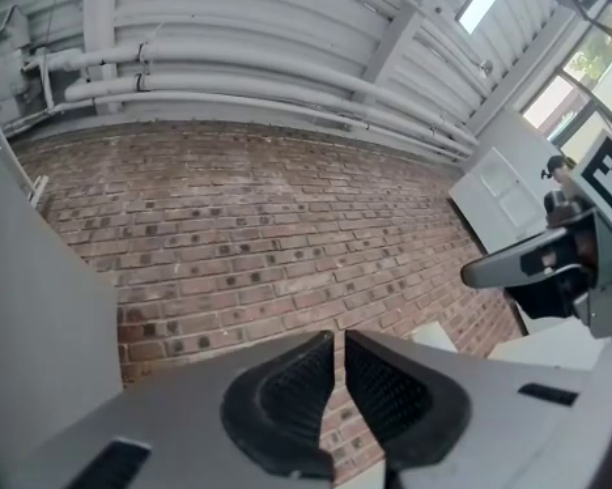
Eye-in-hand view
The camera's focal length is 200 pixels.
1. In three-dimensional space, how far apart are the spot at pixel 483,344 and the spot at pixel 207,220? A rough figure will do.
1520 mm
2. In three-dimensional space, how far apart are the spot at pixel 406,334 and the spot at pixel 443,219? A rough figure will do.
1018 mm
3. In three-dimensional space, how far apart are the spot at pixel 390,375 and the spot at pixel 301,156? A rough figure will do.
1209 mm
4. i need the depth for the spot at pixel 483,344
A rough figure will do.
787 mm
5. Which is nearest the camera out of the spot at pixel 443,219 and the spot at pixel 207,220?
The spot at pixel 207,220
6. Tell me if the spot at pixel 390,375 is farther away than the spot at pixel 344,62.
No
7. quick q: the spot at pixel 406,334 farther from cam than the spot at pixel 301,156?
No
